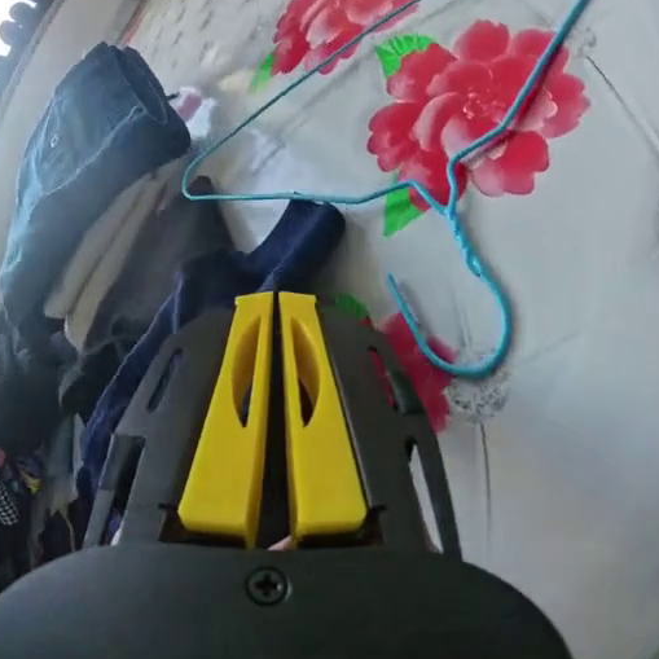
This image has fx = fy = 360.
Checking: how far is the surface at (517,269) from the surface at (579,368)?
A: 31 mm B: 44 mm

B

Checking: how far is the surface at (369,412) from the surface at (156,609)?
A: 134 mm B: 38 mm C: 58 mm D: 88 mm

C

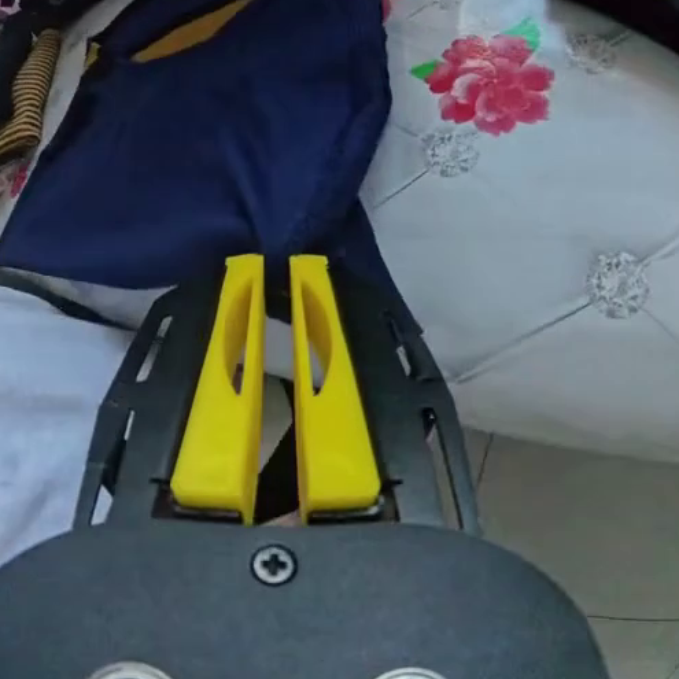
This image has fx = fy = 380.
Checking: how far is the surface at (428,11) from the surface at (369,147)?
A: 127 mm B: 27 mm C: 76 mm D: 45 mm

A

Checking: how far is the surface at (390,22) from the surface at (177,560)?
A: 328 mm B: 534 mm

A

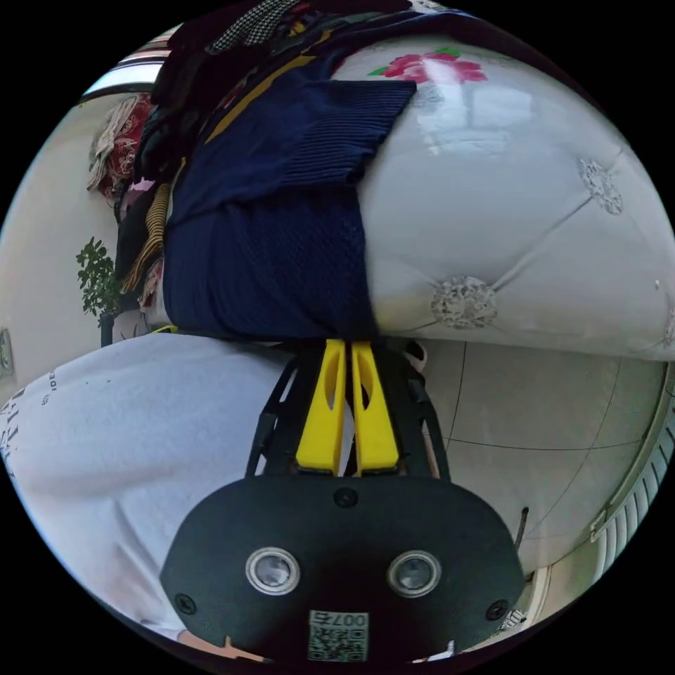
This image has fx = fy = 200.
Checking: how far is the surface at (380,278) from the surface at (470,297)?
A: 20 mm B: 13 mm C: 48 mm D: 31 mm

C

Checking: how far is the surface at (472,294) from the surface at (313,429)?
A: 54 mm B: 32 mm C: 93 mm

C

